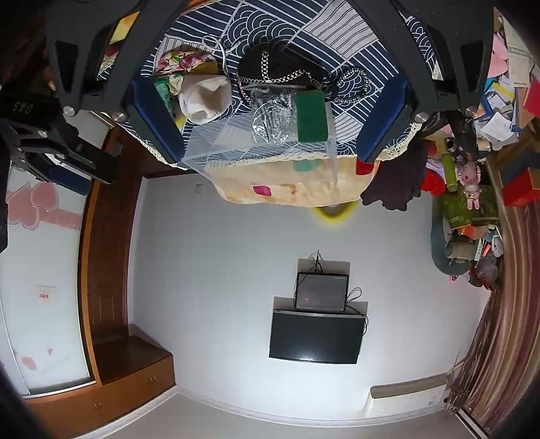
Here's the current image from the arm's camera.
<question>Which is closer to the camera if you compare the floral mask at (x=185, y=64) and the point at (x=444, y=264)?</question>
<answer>floral mask at (x=185, y=64)</answer>
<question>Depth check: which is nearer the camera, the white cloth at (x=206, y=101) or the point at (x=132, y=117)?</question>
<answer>point at (x=132, y=117)</answer>
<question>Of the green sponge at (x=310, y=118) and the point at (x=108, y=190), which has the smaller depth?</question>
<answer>green sponge at (x=310, y=118)</answer>
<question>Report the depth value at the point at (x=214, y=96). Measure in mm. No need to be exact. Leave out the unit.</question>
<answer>210</answer>
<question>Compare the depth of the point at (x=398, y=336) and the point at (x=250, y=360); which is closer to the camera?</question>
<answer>point at (x=398, y=336)</answer>
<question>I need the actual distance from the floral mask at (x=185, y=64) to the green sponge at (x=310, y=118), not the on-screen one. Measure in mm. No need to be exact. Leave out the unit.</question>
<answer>167</answer>
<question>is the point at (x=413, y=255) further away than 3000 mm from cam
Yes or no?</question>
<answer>No</answer>
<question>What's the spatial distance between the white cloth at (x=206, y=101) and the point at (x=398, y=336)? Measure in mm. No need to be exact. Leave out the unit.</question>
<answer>1919</answer>
